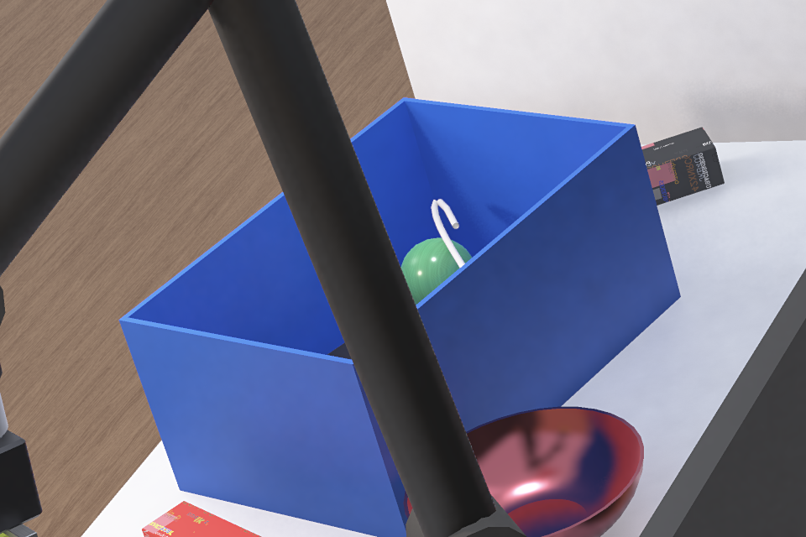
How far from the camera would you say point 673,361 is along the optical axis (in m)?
2.763

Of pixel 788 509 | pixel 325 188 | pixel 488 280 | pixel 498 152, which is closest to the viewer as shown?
pixel 788 509

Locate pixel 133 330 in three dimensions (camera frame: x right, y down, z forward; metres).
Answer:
(-0.220, 0.050, 2.713)

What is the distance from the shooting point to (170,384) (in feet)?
8.926

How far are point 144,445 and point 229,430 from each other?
1.993 meters

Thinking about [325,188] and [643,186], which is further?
[643,186]

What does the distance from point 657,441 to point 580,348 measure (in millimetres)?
134

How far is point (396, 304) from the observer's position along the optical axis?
2.299 m

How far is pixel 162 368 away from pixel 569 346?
0.336 m

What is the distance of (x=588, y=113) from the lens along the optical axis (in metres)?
3.219

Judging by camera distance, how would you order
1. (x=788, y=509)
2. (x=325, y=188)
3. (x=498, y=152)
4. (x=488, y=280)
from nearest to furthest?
(x=788, y=509)
(x=325, y=188)
(x=488, y=280)
(x=498, y=152)

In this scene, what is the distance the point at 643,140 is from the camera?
126.30 inches

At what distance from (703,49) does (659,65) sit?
0.169 feet

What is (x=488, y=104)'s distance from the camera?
326.5cm

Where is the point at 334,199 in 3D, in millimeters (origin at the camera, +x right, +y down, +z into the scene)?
(-46, -47, 2250)

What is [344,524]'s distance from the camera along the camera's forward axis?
266.8 centimetres

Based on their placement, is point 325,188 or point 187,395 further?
point 187,395

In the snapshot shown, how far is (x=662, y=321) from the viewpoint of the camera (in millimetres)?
2825

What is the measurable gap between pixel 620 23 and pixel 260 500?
2.224 feet

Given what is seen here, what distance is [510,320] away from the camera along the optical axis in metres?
2.684

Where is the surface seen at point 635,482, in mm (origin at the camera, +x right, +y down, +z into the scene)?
(177, 162, 2523)

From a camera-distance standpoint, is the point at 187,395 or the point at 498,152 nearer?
the point at 187,395

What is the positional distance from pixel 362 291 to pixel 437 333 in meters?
0.341
